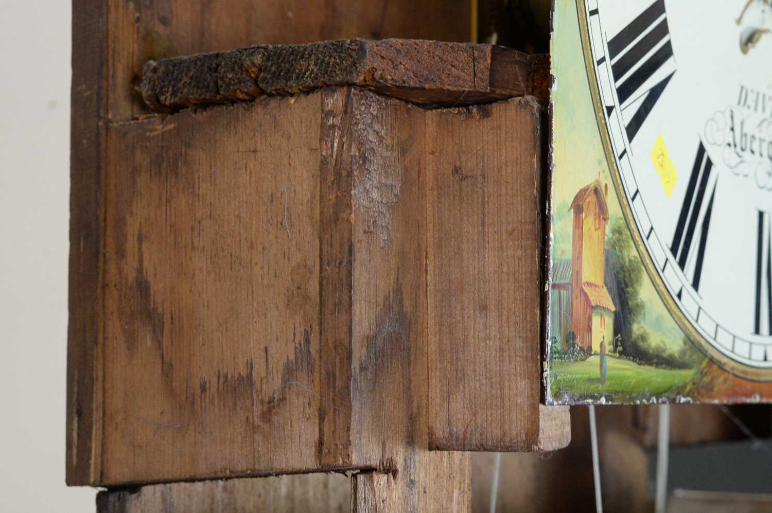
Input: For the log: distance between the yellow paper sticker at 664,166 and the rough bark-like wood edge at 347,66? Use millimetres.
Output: Approximately 146 millimetres.
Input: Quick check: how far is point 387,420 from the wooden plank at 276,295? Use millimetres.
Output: Approximately 61 millimetres.
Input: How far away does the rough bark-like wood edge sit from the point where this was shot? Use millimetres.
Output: Approximately 529 millimetres.
